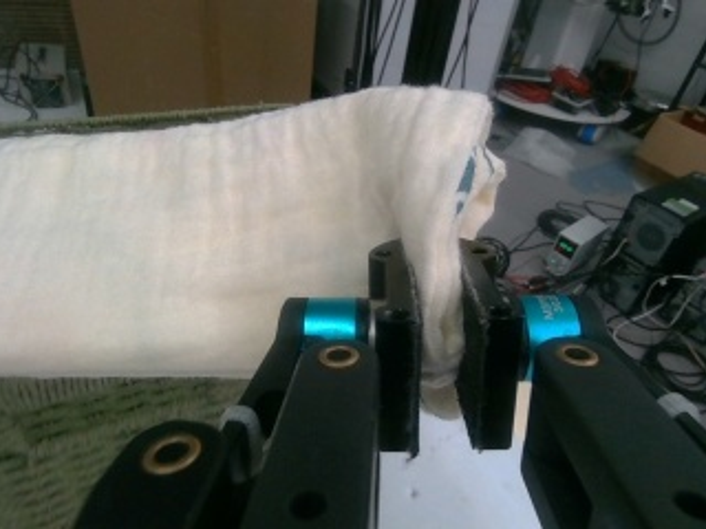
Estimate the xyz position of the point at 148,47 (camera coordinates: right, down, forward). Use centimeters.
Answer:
(-66.1, -70.7, 158.7)

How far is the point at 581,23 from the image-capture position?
2.54m

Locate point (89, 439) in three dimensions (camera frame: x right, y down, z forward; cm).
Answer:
(-13.1, 8.7, 24.5)

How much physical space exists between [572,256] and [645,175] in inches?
50.05

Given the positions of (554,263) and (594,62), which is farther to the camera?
(594,62)

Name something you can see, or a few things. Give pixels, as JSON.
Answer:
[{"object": "cloth", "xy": [155, 252]}]

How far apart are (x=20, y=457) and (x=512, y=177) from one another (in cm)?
219.1

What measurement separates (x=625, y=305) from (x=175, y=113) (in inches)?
57.88

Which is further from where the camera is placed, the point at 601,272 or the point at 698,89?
the point at 698,89

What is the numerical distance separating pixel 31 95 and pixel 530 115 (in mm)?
2438

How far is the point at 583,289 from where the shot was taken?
150.1 centimetres

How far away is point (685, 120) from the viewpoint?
2249 mm

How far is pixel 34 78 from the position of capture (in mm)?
1838

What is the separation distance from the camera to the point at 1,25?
1845mm

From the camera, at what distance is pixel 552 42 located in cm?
260.0

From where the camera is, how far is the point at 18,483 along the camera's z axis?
0.776ft

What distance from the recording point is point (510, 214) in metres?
1.92

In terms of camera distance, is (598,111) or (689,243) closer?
(689,243)
